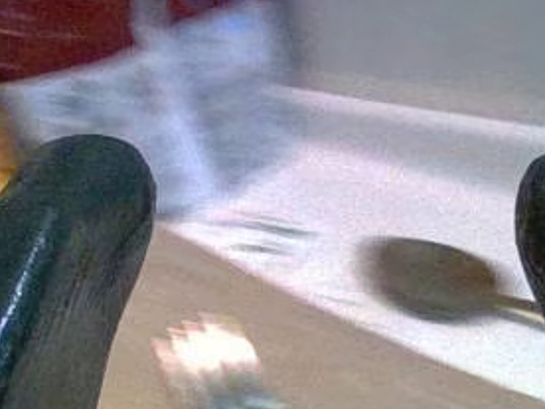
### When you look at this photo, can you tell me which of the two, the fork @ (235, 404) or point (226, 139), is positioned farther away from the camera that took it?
Point (226, 139).

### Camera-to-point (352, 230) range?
The depth is 39 cm.

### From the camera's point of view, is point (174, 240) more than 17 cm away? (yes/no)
yes

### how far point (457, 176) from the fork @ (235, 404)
About 18 cm, straight-line.

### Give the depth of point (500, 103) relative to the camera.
It's 38 cm away.

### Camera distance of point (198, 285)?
That's 36 cm.

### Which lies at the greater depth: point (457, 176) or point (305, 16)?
point (305, 16)

